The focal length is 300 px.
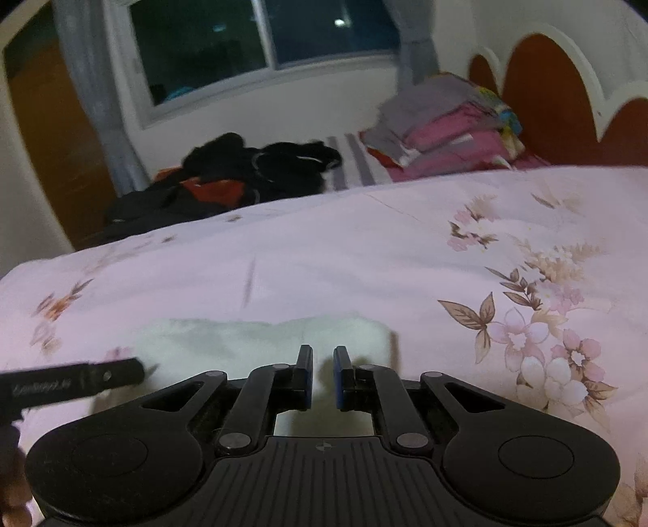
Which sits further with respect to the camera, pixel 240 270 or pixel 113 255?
pixel 113 255

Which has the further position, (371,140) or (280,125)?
(280,125)

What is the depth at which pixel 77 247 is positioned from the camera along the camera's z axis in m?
1.992

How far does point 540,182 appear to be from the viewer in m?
0.350

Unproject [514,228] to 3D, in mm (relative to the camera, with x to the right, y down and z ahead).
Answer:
(216, -57, 286)

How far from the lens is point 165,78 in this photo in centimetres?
140.5

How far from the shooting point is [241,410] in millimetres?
69

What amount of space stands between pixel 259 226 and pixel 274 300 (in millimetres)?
133

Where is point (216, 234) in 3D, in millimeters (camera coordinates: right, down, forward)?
(-139, -60, 382)

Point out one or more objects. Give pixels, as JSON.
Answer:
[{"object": "window", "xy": [243, 37]}]

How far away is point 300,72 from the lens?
4.776ft

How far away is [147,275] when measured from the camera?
0.344 meters

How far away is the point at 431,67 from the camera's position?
1341 millimetres

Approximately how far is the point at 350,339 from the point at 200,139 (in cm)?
186.6

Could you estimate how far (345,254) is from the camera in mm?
303

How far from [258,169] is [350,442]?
116.0 cm

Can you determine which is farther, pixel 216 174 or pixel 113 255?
pixel 216 174

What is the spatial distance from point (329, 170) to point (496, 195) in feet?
3.095
